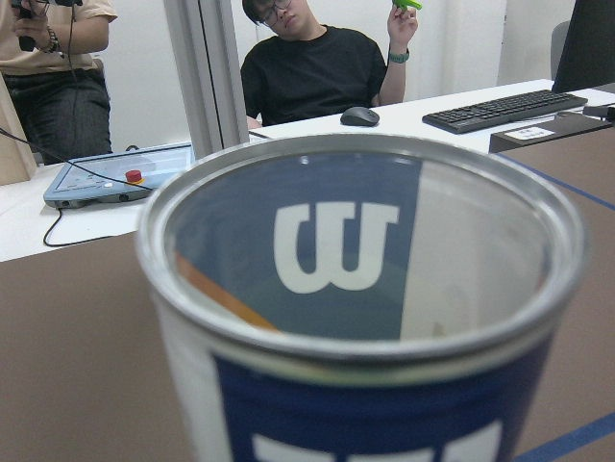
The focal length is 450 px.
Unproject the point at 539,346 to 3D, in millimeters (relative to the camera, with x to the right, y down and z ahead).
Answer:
(81, 40, 156)

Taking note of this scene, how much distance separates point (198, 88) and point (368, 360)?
0.422 m

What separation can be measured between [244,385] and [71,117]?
4.525ft

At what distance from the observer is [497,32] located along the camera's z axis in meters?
2.053

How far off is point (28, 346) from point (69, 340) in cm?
3.3

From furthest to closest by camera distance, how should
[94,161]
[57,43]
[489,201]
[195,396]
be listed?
[57,43], [94,161], [489,201], [195,396]

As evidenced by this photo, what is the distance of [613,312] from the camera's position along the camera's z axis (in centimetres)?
35.3

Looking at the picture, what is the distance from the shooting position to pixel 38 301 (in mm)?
422

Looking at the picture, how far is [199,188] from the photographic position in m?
0.149

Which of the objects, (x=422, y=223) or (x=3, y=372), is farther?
(x=3, y=372)

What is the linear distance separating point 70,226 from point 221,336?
802 millimetres

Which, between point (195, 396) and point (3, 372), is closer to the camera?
point (195, 396)

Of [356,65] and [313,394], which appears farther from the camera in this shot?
[356,65]

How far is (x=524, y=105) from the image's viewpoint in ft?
3.807

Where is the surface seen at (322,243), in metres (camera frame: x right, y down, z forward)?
(0.006, 0.004, 0.174)

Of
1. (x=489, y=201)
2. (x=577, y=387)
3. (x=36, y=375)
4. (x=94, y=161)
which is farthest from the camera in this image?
(x=94, y=161)

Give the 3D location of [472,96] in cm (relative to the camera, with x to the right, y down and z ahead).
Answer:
(49.4, -40.7, 133.6)

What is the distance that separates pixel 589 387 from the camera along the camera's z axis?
29.3 cm

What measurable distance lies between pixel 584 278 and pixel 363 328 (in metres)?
0.289

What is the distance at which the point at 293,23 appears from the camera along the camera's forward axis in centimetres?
136.2

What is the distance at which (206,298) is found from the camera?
0.483 feet

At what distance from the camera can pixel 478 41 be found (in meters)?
2.159

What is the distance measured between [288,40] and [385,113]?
43.9 cm
